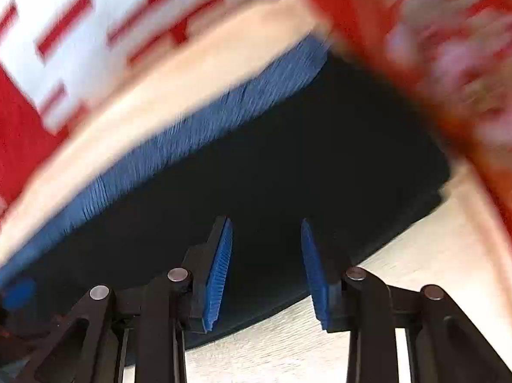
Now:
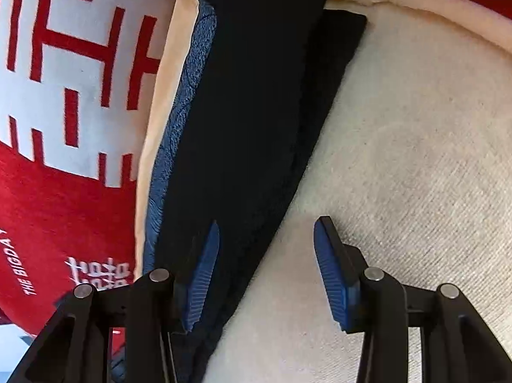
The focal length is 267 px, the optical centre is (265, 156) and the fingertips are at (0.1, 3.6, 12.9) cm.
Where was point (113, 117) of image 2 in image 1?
[105, 58]
